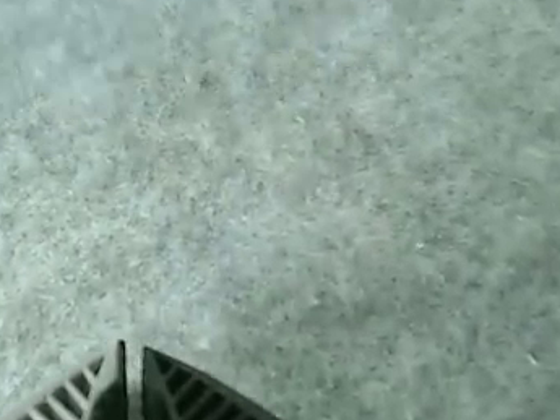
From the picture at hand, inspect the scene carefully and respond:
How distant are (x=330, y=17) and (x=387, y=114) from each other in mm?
36

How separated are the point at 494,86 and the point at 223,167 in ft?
0.23

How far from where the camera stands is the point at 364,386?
165 millimetres

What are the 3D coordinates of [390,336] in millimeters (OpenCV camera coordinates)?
(25, 29, 168)

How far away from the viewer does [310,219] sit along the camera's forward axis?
0.18 m

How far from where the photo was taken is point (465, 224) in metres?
0.17

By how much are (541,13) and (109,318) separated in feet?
0.44

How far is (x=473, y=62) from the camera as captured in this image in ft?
0.63

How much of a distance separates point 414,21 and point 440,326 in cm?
8.3

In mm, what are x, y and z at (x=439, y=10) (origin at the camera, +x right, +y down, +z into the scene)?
(41, -52, 200)

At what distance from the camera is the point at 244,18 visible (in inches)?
8.48

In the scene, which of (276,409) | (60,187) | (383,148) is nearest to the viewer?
(276,409)

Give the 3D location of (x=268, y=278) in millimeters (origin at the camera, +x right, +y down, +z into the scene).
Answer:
(-3, 17, 181)

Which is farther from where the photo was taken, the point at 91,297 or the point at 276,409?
the point at 91,297

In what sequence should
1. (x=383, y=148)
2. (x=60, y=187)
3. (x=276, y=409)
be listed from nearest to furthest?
1. (x=276, y=409)
2. (x=383, y=148)
3. (x=60, y=187)

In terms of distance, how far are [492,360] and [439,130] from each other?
58 mm

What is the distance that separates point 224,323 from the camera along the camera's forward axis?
0.586 feet

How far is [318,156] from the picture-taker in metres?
0.19

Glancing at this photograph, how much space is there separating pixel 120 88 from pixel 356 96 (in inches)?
2.78

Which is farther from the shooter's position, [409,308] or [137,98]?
[137,98]

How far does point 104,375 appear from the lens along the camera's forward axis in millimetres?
115

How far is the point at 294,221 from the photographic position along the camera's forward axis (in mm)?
185

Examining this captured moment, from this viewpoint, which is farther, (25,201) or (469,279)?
(25,201)
